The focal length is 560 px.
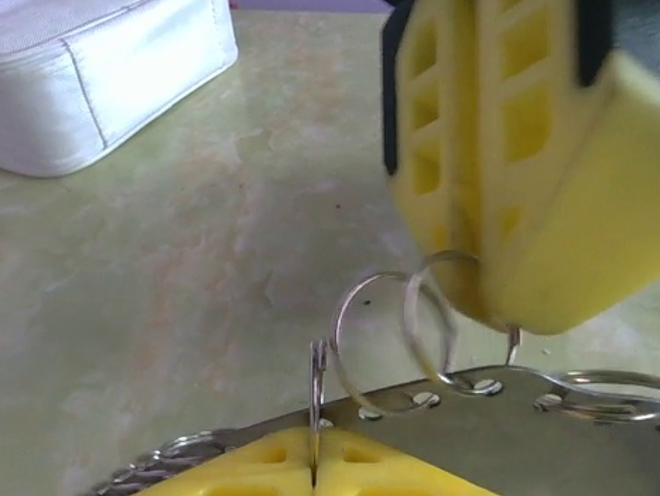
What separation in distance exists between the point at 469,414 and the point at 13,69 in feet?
1.192

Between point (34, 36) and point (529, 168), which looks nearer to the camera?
point (529, 168)

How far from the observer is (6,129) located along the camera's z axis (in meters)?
0.374

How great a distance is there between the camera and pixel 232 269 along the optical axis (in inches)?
12.53

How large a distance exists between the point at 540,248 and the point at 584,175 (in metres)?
0.012

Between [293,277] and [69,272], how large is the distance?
13.5 cm

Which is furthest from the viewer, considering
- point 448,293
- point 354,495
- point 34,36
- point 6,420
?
point 34,36

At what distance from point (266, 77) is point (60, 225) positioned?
24.0 cm

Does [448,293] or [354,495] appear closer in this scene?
[354,495]

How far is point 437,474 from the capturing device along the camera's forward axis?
7.5 centimetres

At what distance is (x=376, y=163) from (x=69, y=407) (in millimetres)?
246

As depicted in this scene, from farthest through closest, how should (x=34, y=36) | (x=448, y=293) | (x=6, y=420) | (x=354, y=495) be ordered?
(x=34, y=36) > (x=6, y=420) > (x=448, y=293) > (x=354, y=495)

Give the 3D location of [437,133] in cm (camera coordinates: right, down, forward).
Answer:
(1.9, -2.1, 10.2)

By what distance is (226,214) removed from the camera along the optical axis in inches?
14.04

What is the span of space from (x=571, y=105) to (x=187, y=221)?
0.307 meters

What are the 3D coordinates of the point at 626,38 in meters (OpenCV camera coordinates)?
(0.035, -0.025, 0.067)

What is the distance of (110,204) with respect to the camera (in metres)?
0.372

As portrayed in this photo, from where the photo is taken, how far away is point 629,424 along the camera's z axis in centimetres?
10.3

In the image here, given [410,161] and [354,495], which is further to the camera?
[410,161]

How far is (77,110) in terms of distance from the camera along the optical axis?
1.261 feet

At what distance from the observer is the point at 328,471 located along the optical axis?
75 millimetres

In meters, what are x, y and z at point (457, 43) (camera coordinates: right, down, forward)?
(0.022, -0.036, 0.099)

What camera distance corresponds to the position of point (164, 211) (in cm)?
36.3
